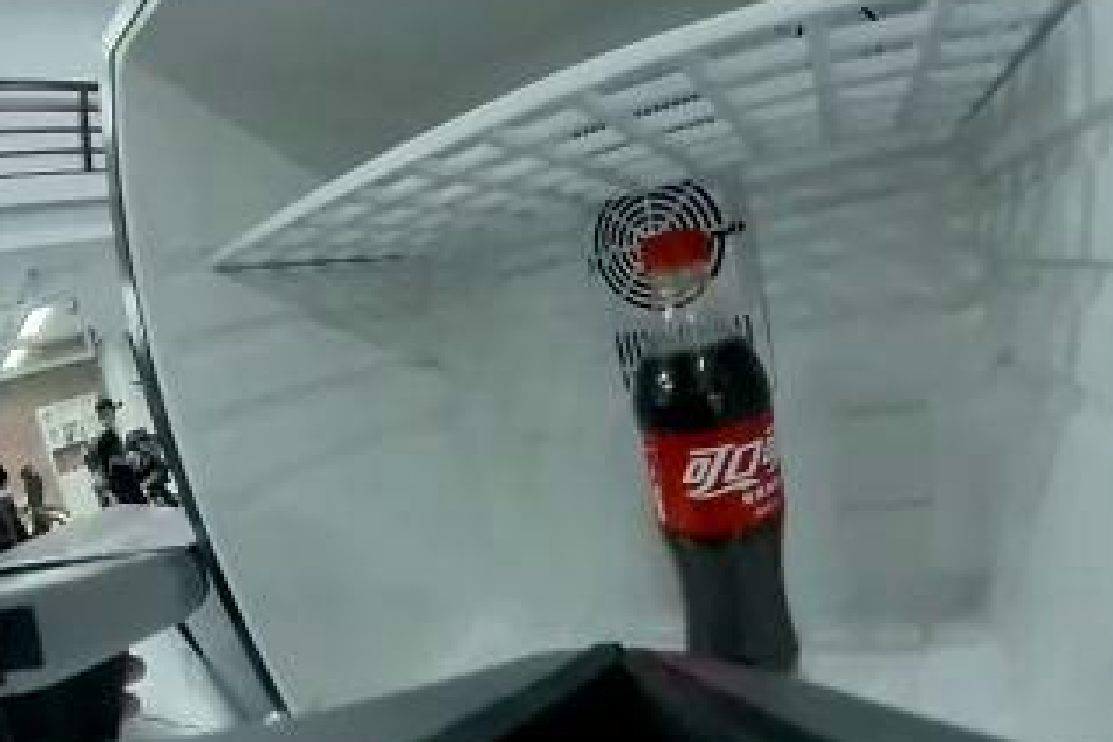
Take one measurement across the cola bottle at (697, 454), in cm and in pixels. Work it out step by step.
Real size: about 5.4 cm
Opposite edges: (648, 461), (773, 444)
Size in pixels = sqrt((773 - 648)^2 + (461 - 444)^2) = 126 px
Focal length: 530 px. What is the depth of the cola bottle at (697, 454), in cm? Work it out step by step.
Depth = focal length * real size / size in pixels = 530 * 5.4 / 126 = 22.7 cm
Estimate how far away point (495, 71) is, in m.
0.273
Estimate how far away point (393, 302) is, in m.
0.335
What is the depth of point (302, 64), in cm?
21.8
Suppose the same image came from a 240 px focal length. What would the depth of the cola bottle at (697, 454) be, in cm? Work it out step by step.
Depth = focal length * real size / size in pixels = 240 * 5.4 / 126 = 10.3 cm
